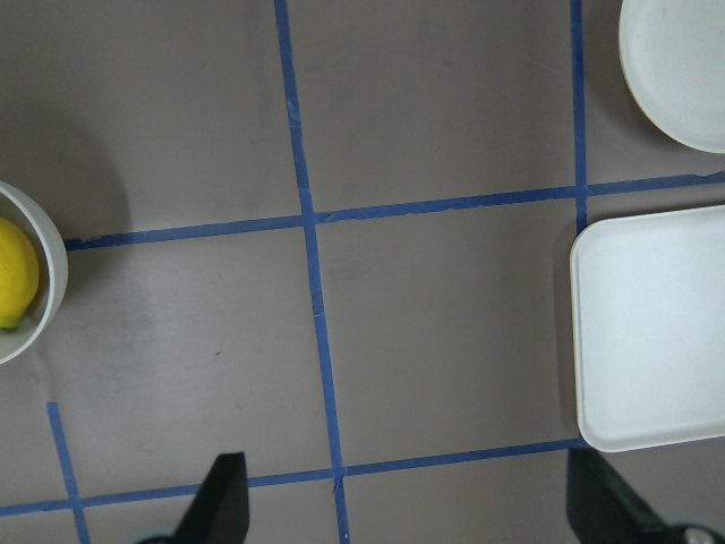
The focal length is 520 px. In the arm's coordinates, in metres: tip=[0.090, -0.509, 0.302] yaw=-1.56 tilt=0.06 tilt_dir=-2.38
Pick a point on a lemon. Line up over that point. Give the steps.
Lemon: pixel (18, 260)
Going straight down, the gripper lands at: (366, 291)
Gap right in the image ~ -0.268 m
Gap up in the image ~ 0.039 m
Image right, in the arm's axes = (cos(yaw), sin(yaw)) = (cos(-1.56), sin(-1.56)) = (0.011, -1.000)
Image up, in the arm's axes = (-sin(yaw), cos(yaw)) = (1.000, 0.011)
Move = gap right * image right + gap up * image up = -0.268 * (0.011, -1.000) + 0.039 * (1.000, 0.011) = (0.036, 0.268) m
Goal = tip + move = (0.090, -0.509) + (0.036, 0.268) = (0.126, -0.241) m
Length of the move = sqrt(0.036**2 + 0.268**2) = 0.270 m
Lined up before moving (within 0.02 m)? 0.270 >= 0.02, so no
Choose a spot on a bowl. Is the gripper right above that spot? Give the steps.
Bowl: pixel (11, 195)
Going straight down, the gripper lands at: (366, 291)
Gap right in the image ~ -0.249 m
Gap up in the image ~ 0.088 m
Image right, in the arm's axes = (cos(yaw), sin(yaw)) = (cos(-1.56), sin(-1.56)) = (0.011, -1.000)
Image up, in the arm's axes = (-sin(yaw), cos(yaw)) = (1.000, 0.011)
Move = gap right * image right + gap up * image up = -0.249 * (0.011, -1.000) + 0.088 * (1.000, 0.011) = (0.085, 0.250) m
Goal = tip + move = (0.090, -0.509) + (0.085, 0.250) = (0.175, -0.259) m
Length of the move = sqrt(0.085**2 + 0.250**2) = 0.264 m
Lined up (within 0.02 m)? 0.264 >= 0.02, so no
